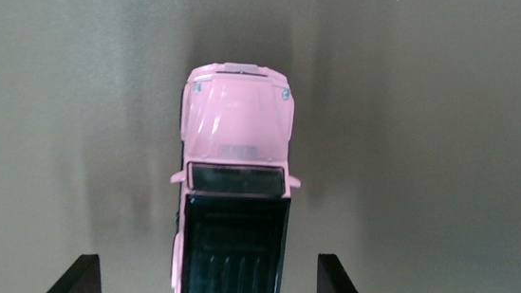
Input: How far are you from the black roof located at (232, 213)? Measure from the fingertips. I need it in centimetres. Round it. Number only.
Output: 4
